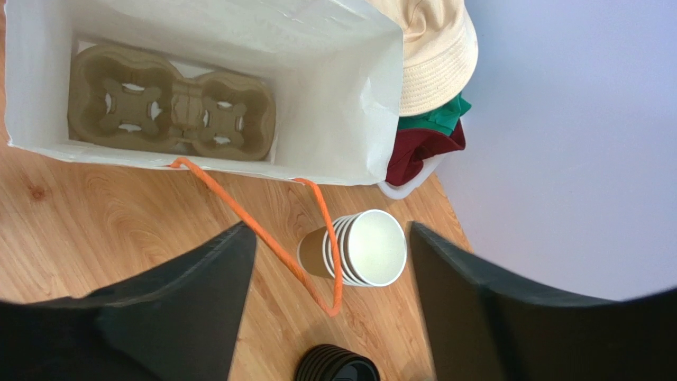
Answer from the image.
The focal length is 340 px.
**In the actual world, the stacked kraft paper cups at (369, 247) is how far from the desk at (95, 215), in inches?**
12.0

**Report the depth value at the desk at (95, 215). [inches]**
14.4

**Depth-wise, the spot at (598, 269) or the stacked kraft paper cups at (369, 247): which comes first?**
stacked kraft paper cups at (369, 247)

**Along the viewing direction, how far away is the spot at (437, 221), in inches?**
27.2

